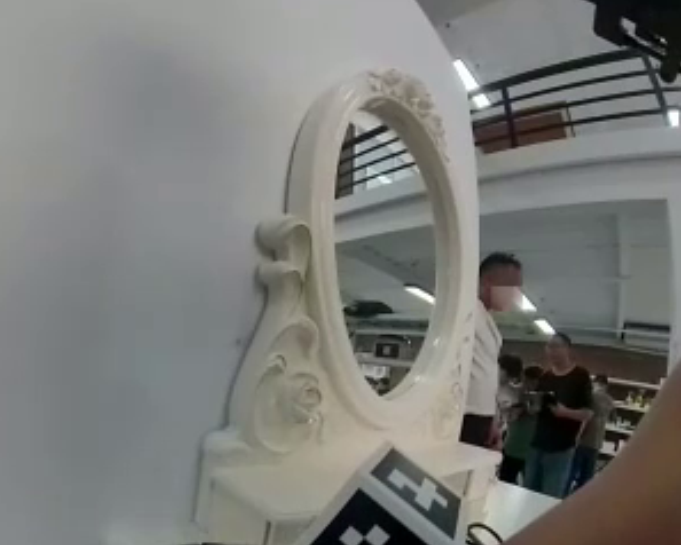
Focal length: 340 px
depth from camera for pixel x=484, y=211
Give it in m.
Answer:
About 3.011m.
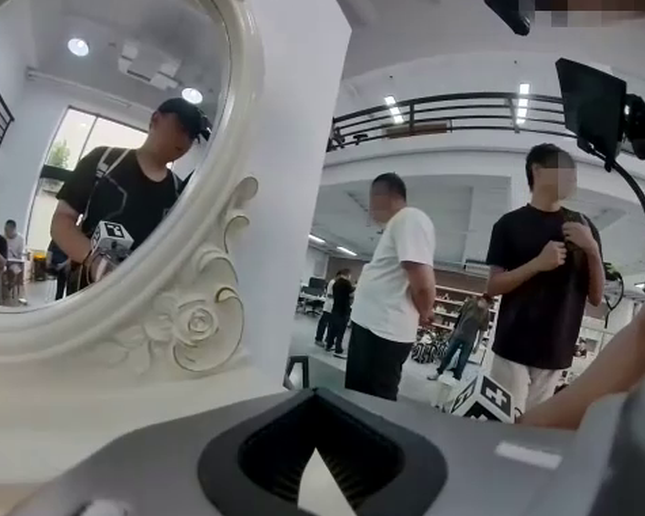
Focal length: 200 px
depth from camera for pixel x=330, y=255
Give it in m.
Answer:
About 4.289m.
